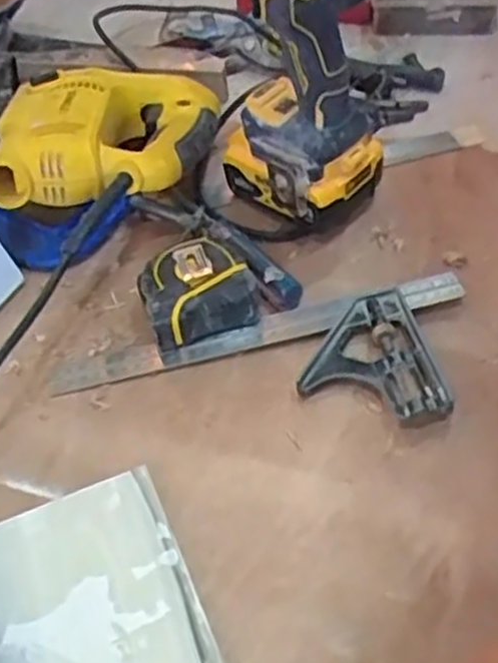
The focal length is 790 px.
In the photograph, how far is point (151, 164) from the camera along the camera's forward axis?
2.003 feet

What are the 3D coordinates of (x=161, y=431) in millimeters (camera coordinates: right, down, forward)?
(-60, 68, 547)

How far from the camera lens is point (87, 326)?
612 millimetres

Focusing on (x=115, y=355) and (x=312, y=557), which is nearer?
(x=312, y=557)

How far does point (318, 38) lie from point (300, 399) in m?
0.247

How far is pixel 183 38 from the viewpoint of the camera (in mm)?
847

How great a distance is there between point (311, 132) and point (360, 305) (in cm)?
13.6

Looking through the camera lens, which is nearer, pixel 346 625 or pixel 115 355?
pixel 346 625

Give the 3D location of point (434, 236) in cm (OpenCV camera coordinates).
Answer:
(14.8, -7.6, 64.3)

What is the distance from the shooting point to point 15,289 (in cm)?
62.5

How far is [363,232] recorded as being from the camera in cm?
65.3

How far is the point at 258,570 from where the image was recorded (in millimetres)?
479

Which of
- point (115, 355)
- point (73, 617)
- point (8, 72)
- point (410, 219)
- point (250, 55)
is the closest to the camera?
point (73, 617)

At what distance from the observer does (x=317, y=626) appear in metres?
0.457

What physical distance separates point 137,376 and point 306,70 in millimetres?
248

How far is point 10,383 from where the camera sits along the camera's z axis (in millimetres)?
586

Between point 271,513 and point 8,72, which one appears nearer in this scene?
point 271,513

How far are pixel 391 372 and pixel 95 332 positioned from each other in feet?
0.735

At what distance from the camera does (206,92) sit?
2.462 feet

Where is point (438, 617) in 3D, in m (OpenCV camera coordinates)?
(0.105, 0.160, 0.460)

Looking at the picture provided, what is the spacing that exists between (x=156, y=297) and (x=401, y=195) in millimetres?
234

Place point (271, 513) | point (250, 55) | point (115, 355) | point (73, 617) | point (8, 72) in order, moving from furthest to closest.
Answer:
1. point (250, 55)
2. point (8, 72)
3. point (115, 355)
4. point (271, 513)
5. point (73, 617)

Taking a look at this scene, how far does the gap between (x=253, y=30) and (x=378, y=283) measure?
39.6 centimetres
